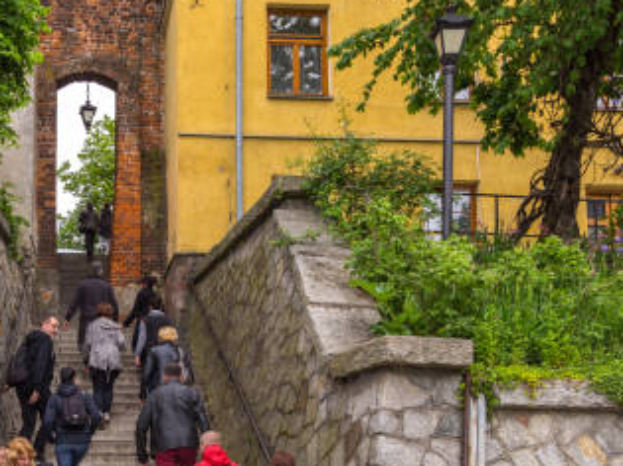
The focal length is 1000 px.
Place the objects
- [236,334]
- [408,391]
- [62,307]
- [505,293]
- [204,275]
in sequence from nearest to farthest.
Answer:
[408,391]
[505,293]
[236,334]
[204,275]
[62,307]

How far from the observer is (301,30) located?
17.3m

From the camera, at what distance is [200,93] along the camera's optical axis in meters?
16.5

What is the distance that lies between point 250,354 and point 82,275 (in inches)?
379

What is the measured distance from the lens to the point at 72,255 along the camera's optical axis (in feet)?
69.0

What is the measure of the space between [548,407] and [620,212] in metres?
6.10

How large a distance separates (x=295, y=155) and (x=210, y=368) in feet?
15.6

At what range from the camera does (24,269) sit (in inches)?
571

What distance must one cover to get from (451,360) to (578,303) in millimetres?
2005

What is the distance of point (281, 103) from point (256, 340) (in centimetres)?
690

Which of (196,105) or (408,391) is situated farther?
(196,105)

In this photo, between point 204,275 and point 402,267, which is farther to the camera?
point 204,275

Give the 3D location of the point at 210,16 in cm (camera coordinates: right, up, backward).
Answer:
(-169, 361, -1679)

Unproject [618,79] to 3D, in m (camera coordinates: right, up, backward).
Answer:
(3.67, 1.84, -12.69)

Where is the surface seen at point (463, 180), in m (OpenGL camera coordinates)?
(2.48, 0.85, -16.88)

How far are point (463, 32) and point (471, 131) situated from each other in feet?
26.5

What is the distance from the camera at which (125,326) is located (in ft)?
46.8

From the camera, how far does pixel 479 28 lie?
11.5 meters

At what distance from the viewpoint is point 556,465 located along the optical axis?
7.42m

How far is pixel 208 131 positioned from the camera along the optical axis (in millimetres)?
16402

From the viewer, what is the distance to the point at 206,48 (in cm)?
1668

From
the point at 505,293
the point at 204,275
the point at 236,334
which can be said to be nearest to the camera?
the point at 505,293

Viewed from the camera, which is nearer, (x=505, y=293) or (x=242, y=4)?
(x=505, y=293)
